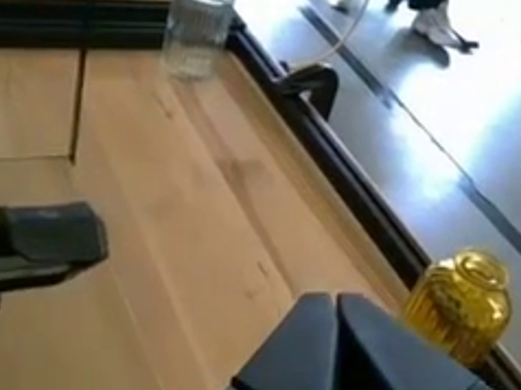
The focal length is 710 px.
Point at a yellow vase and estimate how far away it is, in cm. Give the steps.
Location: (460, 299)
Opposite edges: (423, 274), (505, 329)
Span in the image = sqrt((505 - 423)**2 + (329 - 274)**2) = 99 px
Real span ~ 5.9 cm
Distance from the camera = focal length * real span / span in the image = 710 * 5.9 / 99 = 42.3 cm
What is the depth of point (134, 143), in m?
0.61
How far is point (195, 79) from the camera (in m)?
0.72
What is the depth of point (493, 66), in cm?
325.1
